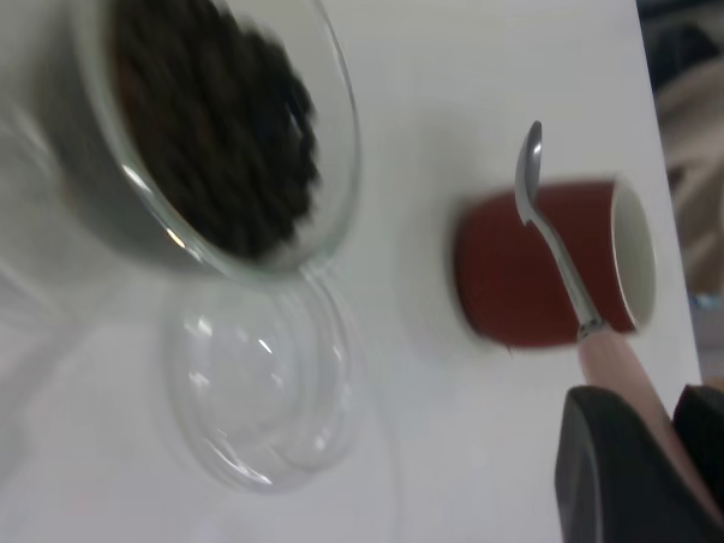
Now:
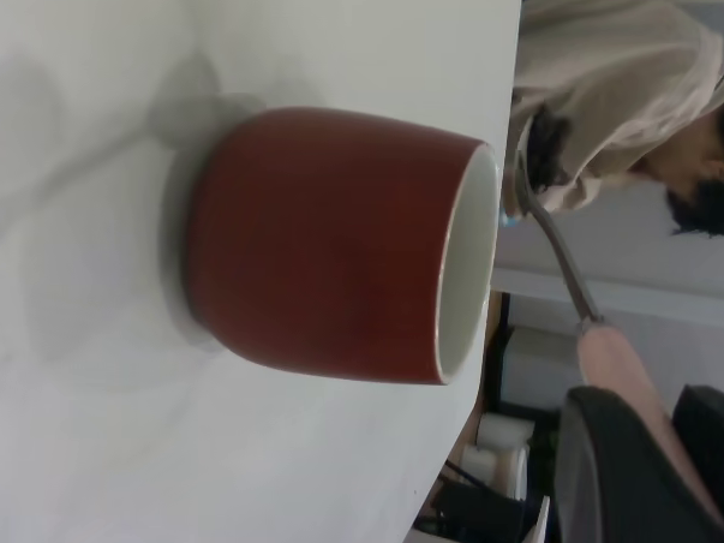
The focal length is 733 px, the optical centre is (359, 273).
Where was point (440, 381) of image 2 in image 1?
[636, 330]
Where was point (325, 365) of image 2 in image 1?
[560, 337]
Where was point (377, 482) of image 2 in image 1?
hidden
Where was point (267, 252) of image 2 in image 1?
[510, 274]
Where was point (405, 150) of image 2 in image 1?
[578, 198]
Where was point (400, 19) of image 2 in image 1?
[559, 138]
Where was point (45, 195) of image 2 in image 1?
[397, 255]
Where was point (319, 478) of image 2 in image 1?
hidden
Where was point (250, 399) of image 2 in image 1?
[514, 395]
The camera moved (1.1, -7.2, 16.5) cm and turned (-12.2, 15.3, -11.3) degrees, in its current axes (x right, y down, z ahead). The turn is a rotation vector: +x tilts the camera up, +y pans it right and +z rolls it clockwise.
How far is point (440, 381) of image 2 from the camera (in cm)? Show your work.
In image 1: (636, 330)
Lens distortion: small
Without the rotation = (636, 330) rotated by (12.2, -15.3, 11.3) degrees = (429, 206)
Parallax in y = 206 - 381 = -175 px
Pixels from centre = 206 - 273 = -67 px
Depth = (focal length × move down - pixels from centre × move ahead) / parallax = (733 × (-7.2) - (-67) × 16.5) / (-175) = (-5277.6 - (-1105.5)) / (-175) = -4172.1 / (-175) = 23.8 cm
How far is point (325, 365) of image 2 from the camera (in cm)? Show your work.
In image 1: (560, 337)
Lens distortion: small
Without the rotation = (560, 337) rotated by (12.2, -15.3, 11.3) degrees = (359, 199)
Parallax in y = 199 - 365 = -166 px
Pixels from centre = 199 - 273 = -74 px
Depth = (focal length × move down - pixels from centre × move ahead) / parallax = (733 × (-7.2) - (-74) × 16.5) / (-166) = (-5277.6 - (-1221)) / (-166) = -4056.6 / (-166) = 24.4 cm
